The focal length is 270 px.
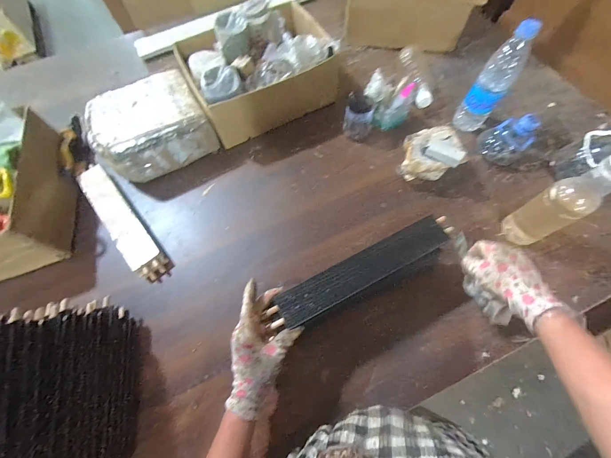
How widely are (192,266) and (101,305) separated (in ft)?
0.490

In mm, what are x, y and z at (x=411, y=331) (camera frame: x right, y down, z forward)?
(184, 177, 462)

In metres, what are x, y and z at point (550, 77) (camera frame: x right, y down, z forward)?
(0.645, -0.397, 0.703)

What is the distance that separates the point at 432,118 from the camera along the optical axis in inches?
25.87

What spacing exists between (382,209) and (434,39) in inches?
23.13

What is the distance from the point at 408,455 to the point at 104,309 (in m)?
0.474

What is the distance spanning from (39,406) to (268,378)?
0.267 meters

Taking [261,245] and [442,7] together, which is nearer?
[261,245]

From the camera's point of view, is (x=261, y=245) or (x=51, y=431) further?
(x=261, y=245)

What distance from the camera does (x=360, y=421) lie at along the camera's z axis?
289 mm

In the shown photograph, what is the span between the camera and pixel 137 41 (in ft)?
2.434

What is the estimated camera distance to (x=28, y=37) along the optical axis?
65.16 inches

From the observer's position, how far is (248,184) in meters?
0.585

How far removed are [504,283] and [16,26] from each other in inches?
102.95

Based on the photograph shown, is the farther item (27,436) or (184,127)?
(184,127)

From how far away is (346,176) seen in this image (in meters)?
0.597

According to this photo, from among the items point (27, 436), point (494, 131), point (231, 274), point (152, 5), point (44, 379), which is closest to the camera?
point (27, 436)

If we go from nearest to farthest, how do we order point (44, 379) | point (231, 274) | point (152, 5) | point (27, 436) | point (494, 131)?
point (27, 436) < point (44, 379) < point (231, 274) < point (494, 131) < point (152, 5)

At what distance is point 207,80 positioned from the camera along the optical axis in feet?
1.699

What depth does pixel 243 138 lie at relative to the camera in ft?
2.050

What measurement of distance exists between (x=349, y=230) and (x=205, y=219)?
0.298 m

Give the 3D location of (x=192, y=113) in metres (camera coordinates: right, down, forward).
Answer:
(-0.232, -0.237, 0.548)

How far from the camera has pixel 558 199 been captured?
40.9 centimetres
